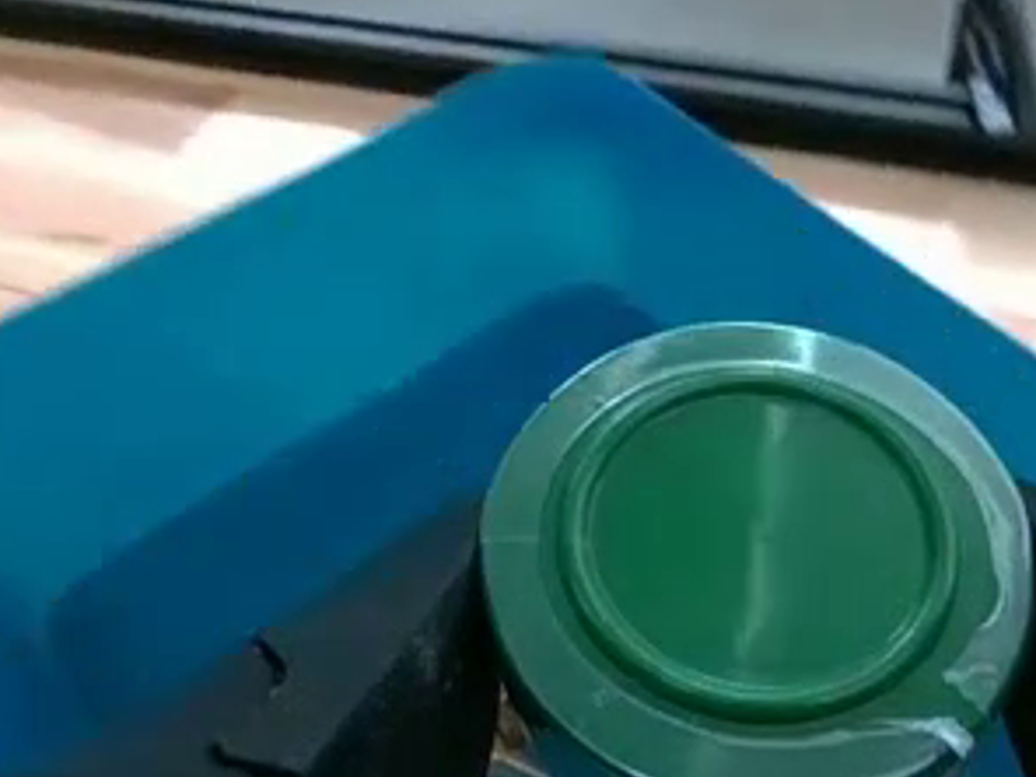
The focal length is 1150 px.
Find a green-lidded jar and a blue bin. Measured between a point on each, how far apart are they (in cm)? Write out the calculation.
Green-lidded jar: pixel (757, 572), depth ≈ 8.9 cm
Blue bin: pixel (127, 470), depth ≈ 26.7 cm
Difference across the image ≈ 13.2 cm
Depth difference = 26.7 - 8.9 = 17.8 cm
Distance = √(difference across the image² + depth difference²) = √(13.2² + 17.8²) = 22.2 cm
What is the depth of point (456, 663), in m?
0.079
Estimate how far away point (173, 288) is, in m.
0.255
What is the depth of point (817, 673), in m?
0.084
